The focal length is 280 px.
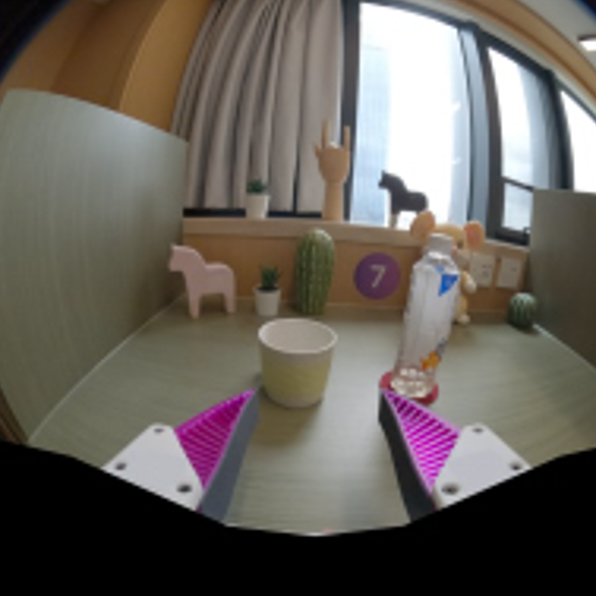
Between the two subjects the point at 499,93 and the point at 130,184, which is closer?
the point at 130,184

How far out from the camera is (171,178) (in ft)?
1.784

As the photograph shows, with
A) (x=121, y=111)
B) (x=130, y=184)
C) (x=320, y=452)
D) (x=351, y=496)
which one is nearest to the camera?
(x=351, y=496)

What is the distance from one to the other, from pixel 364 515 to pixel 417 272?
26.1 cm

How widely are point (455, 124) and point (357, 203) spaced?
0.728 m

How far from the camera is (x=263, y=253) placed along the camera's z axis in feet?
2.162

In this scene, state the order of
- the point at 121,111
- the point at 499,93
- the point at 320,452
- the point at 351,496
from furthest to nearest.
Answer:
the point at 499,93, the point at 121,111, the point at 320,452, the point at 351,496

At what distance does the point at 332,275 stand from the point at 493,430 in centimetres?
44.9

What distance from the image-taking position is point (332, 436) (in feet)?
0.912

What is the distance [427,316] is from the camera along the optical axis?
0.292 meters

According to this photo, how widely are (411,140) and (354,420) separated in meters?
1.250

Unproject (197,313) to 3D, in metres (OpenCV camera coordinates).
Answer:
(-0.218, 0.035, 0.569)

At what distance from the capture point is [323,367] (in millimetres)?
310

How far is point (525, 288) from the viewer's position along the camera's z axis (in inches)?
24.25

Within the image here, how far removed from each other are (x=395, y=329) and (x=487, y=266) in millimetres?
349

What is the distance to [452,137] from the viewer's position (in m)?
1.053

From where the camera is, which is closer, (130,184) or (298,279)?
(130,184)

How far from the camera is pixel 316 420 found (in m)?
0.303

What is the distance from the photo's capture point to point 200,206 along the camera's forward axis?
856 millimetres

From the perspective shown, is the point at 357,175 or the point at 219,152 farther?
the point at 357,175

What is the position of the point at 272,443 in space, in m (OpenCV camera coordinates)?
(-0.029, 0.156, 0.267)

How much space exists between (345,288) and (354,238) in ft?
0.416

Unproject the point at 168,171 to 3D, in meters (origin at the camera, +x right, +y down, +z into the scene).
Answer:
(-0.296, -0.277, 0.523)
